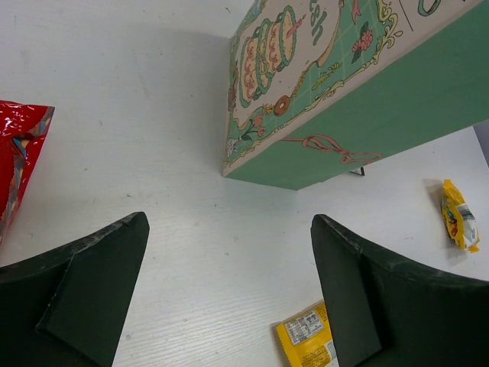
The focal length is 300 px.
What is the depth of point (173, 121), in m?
0.348
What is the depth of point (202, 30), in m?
0.404
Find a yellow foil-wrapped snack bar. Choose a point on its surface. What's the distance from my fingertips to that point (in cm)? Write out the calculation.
Where the fingertips would meet: at (227, 220), depth ~ 14.9 cm
Yellow foil-wrapped snack bar: at (459, 218), depth ~ 50.3 cm
Ahead = object depth - fingertip depth = 50.3 - 14.9 = 35.4 cm
Right of the fingertips ~ 38.0 cm
Down from the fingertips ~ 3.7 cm
Straight-line distance = sqrt(ahead**2 + right**2 + down**2) = sqrt(35.4**2 + 38.0**2 + 3.7**2) = 52.1 cm
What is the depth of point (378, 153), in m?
0.258
